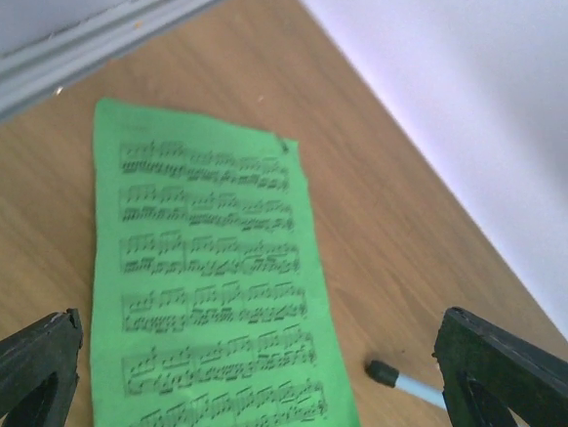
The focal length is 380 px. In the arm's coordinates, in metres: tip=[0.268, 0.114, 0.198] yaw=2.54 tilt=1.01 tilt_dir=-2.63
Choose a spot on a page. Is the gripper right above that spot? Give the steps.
Page: at (213, 333)
Spot straight below the gripper: (84, 355)
Error right in the image ~ 0.089 m
Error up in the image ~ 0.016 m
Image right, in the arm's axes = (cos(yaw), sin(yaw)) = (cos(2.54), sin(2.54)) = (-0.824, 0.566)
Image up, in the arm's axes = (-sin(yaw), cos(yaw)) = (-0.566, -0.824)
Move = error right * image right + error up * image up = 0.089 * (-0.824, 0.566) + 0.016 * (-0.566, -0.824) = (-0.082, 0.037) m
Goal = tip + move = (0.268, 0.114) + (-0.082, 0.037) = (0.186, 0.151) m
Length of the move = sqrt((-0.082)**2 + 0.037**2) = 0.090 m
Lined up (within 0.02 m)? 0.090 >= 0.02, so no
